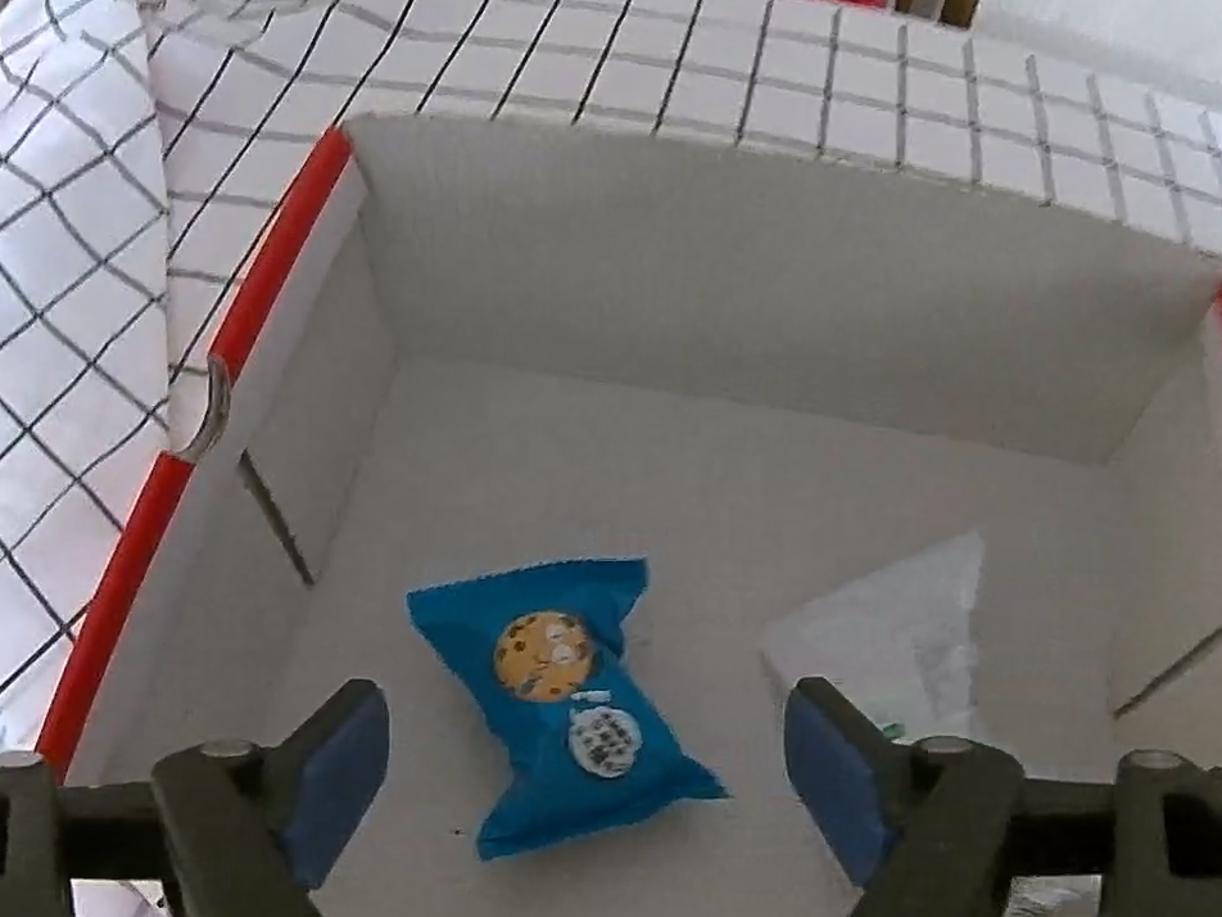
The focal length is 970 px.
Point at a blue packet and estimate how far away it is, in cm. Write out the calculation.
Position in the image: (537, 642)
Edges: (528, 568), (604, 829)
Size in the image = sqrt((604 - 528)**2 + (829 - 568)**2) = 272 px
True size ~ 7.4 cm
Distance from the camera = focal length * true size / size in the image = 970 * 7.4 / 272 = 26.4 cm
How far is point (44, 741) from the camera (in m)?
0.17
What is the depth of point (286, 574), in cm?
27.8
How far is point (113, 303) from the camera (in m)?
0.36
